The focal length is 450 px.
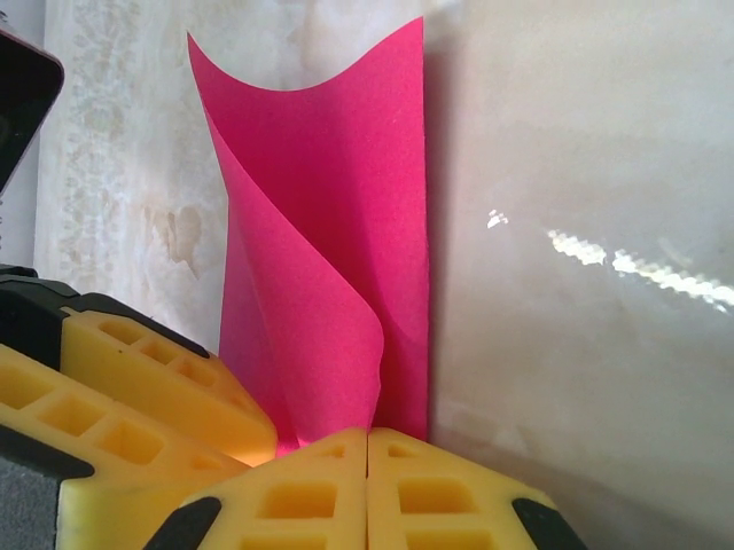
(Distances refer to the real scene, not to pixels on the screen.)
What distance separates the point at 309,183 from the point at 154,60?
0.166m

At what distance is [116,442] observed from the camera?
83 millimetres

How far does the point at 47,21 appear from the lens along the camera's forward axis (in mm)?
494

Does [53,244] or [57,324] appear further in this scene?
[53,244]

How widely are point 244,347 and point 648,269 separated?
0.111 metres

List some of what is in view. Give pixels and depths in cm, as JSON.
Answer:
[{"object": "paper", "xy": [333, 229], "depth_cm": 10.7}]

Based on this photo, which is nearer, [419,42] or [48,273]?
[419,42]

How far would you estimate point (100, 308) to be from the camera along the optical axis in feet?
0.404

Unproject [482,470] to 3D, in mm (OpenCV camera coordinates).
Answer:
(18, 30, 71)

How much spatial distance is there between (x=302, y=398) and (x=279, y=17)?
11.3cm

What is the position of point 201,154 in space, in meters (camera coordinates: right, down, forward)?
(-0.066, -0.050, 0.179)

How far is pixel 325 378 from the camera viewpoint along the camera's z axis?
103 mm

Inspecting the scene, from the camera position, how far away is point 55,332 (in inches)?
4.33

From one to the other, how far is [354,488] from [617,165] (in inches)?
2.44

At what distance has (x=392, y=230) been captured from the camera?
0.307ft

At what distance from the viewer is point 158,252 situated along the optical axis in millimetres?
215

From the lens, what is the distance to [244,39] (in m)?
0.153

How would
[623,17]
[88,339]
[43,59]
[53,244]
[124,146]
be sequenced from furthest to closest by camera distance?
[53,244] → [124,146] → [88,339] → [43,59] → [623,17]
